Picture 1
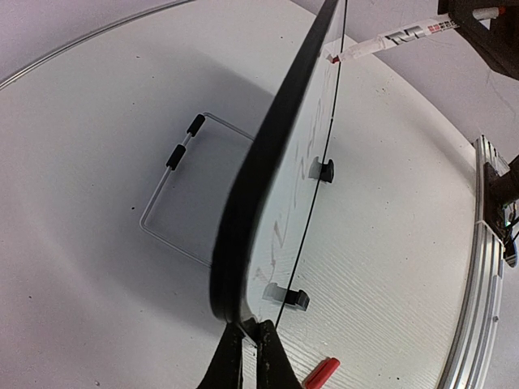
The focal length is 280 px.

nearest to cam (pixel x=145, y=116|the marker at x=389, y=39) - The marker at x=389, y=39.
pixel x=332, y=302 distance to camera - 25.8cm.
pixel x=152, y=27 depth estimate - 39.6cm.
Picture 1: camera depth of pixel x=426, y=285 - 30.0cm.
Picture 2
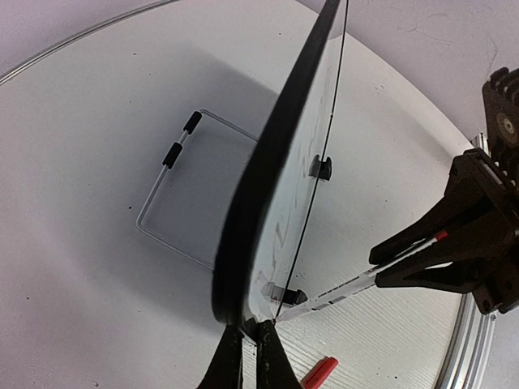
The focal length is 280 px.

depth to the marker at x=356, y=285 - 15.5cm.
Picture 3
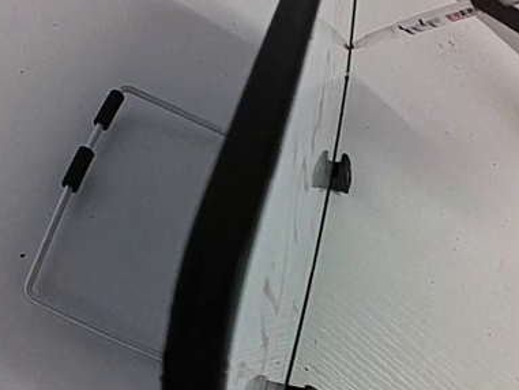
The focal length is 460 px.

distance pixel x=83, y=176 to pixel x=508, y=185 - 37.7cm.
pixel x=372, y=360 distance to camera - 27.2cm.
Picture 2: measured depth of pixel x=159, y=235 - 24.3cm.
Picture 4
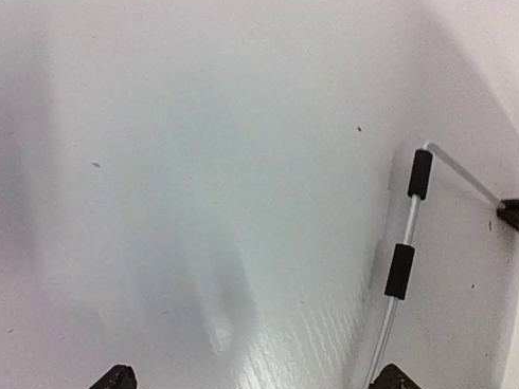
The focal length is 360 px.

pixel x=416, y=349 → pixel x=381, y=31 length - 19.6cm.
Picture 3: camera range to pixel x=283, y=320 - 25.2cm.
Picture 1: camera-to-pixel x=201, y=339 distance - 21.1cm.
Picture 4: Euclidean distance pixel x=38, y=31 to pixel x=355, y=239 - 18.4cm.
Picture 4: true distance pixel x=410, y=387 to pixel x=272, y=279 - 8.3cm.
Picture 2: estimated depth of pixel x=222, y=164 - 29.8cm.
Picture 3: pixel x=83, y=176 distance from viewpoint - 26.8cm.
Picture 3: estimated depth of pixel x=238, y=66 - 35.9cm.
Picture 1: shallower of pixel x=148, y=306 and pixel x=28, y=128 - Pixel x=148, y=306.
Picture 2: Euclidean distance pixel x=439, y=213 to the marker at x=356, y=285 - 6.7cm.
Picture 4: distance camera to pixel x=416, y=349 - 17.0cm.
